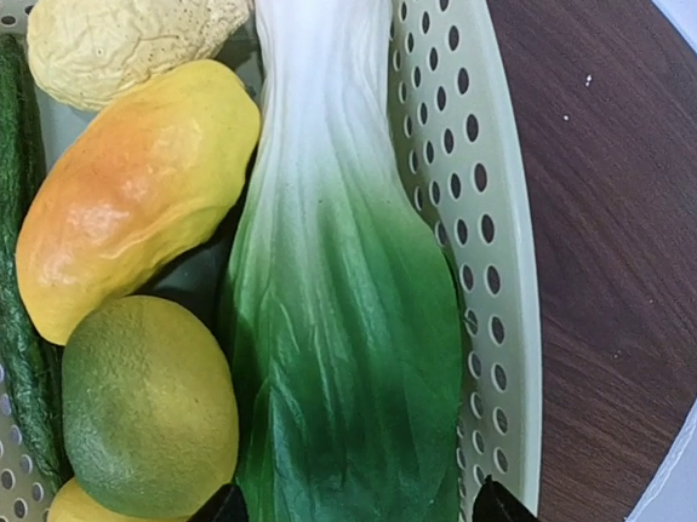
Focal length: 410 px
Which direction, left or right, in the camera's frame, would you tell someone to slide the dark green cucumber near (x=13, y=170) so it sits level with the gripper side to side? right
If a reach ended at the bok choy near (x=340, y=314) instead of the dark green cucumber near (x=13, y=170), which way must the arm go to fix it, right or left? left
